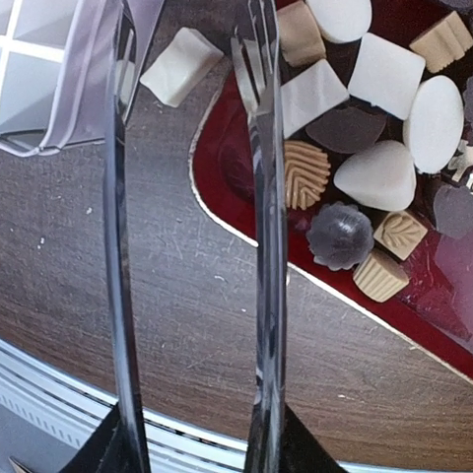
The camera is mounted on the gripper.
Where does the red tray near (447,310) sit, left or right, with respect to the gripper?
right
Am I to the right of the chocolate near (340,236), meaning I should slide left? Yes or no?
no
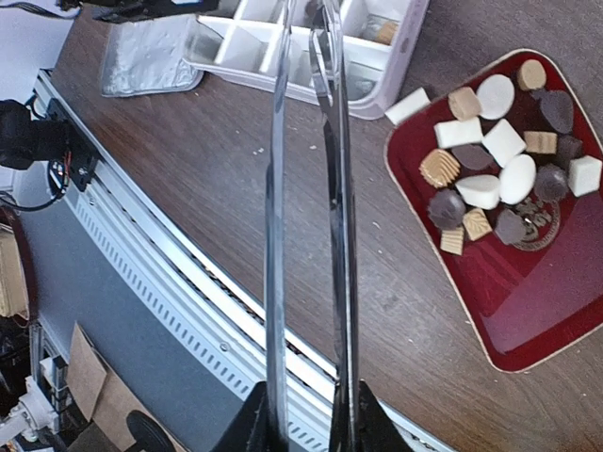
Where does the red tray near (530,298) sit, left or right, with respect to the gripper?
right
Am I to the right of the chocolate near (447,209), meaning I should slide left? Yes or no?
no
